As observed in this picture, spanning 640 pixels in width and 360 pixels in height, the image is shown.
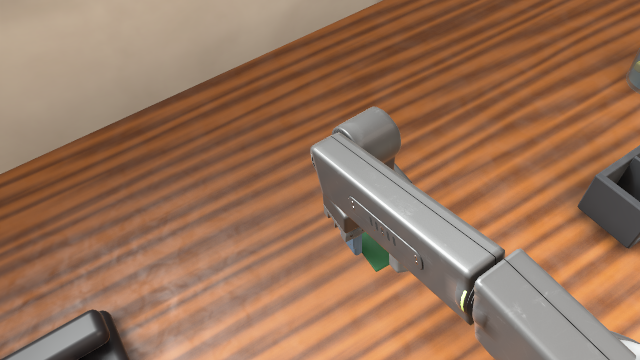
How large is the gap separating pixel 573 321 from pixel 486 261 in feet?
0.21

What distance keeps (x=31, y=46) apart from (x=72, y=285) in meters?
0.87

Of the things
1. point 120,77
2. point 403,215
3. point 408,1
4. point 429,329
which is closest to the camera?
point 403,215

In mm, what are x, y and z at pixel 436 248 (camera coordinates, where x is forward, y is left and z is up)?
(375, -85, -50)

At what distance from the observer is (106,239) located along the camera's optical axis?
0.89 m

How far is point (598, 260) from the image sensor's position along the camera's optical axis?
2.655 feet

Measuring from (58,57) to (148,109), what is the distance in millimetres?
580

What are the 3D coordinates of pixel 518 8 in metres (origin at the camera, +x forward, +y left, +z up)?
(1.215, -0.470, 0.406)

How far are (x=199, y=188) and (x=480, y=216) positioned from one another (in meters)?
0.50

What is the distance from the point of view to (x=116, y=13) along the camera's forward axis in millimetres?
1475

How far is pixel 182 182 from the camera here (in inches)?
37.63

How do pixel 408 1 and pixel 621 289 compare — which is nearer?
pixel 621 289

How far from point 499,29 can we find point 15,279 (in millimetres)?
1095

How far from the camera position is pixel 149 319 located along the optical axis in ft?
2.61

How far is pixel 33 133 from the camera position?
157.7 centimetres

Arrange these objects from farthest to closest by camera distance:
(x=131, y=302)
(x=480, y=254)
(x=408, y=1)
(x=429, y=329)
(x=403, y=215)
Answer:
(x=408, y=1) → (x=131, y=302) → (x=429, y=329) → (x=403, y=215) → (x=480, y=254)

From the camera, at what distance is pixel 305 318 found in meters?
0.78

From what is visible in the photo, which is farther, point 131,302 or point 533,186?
point 533,186

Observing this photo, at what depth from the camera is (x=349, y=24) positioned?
1217mm

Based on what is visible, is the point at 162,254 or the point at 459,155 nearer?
the point at 162,254

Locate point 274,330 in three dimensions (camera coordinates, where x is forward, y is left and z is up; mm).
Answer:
(772, 68, -226)

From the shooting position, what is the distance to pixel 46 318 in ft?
2.65

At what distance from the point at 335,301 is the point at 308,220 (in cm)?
15.7
